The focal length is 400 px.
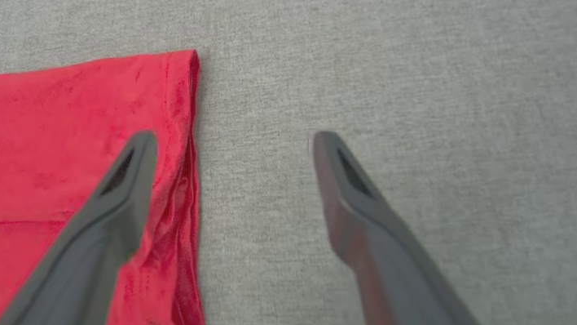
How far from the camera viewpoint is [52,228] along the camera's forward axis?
0.644 feet

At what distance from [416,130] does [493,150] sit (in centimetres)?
3.2

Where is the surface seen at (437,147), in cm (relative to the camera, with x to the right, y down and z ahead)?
(6.5, -0.7, 18.6)

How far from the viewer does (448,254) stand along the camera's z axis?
17.8 centimetres

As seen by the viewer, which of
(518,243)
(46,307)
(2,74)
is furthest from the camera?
(2,74)

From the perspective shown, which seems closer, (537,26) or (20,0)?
(537,26)

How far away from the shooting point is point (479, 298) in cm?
17.5

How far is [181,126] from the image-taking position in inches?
7.51

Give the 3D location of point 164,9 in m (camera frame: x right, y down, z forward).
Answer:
(-0.072, -0.089, 0.216)

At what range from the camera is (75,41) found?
219 mm

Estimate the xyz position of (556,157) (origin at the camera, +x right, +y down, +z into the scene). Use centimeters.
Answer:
(11.1, -0.3, 18.2)

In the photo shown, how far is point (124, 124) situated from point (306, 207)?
0.102 m

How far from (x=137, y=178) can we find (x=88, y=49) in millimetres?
172

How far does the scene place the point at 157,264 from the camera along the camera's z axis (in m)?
0.181

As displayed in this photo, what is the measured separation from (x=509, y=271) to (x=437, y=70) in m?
0.090

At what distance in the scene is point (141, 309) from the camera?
0.179 m

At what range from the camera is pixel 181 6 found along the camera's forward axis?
0.216 meters

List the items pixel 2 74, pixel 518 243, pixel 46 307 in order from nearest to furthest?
pixel 46 307 < pixel 518 243 < pixel 2 74

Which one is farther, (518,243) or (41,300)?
(518,243)

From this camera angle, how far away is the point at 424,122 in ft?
0.619

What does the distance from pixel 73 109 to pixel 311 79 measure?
13.0cm

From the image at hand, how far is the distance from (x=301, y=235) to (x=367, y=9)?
0.117 m

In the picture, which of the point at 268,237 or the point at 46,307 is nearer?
the point at 46,307
